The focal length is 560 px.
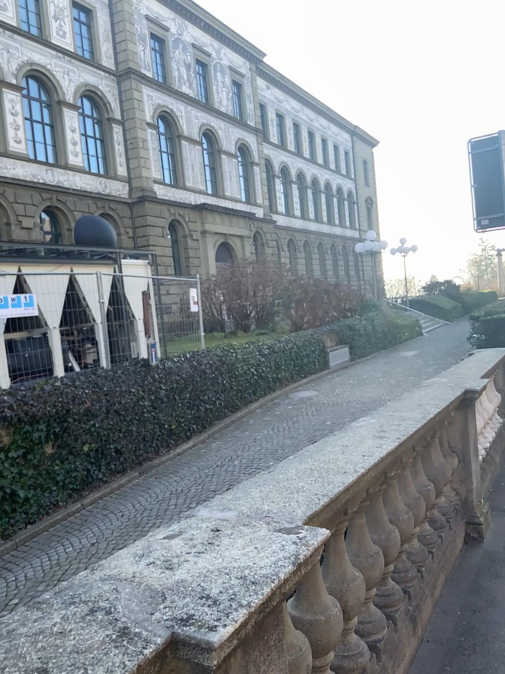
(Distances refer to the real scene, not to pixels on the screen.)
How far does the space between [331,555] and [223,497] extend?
25.7 inches

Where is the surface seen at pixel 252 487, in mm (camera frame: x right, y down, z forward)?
(3, 470, 1684)

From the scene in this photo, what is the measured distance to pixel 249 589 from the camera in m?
1.08

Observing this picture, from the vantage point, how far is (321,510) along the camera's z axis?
176cm

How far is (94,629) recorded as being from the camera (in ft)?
3.16

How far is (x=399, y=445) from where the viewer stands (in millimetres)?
2225

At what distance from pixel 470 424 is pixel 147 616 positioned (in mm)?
3375

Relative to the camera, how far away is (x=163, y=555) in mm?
1235

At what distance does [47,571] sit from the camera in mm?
1232

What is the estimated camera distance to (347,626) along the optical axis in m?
2.10

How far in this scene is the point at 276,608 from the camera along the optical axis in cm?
131

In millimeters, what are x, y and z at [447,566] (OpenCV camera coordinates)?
(1138, 1373, 3273)

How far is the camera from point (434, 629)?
2.80 meters

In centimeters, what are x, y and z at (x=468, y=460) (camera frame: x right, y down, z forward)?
(149, 90, 386)
